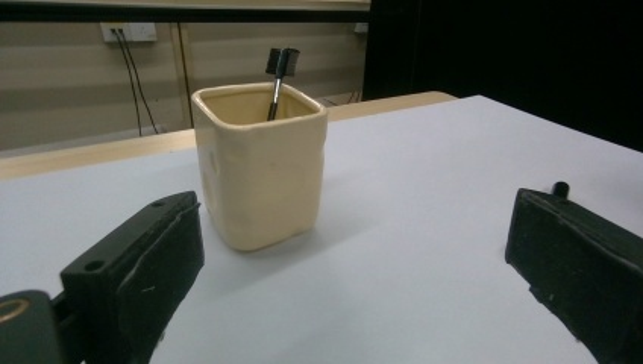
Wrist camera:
Prompt: The surface at [370, 216] nearer to the lens than the surface at [90, 15]? Yes or no?
Response: yes

Prompt: Give a pixel on the white worktop, and its distance along the optical axis in inches.
Response: [425, 220], 12 inches

Prompt: Taking 4.1 inches as the threshold, is the cream cup beyond it from the camera? Yes or no?
Response: yes

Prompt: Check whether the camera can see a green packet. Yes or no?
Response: no

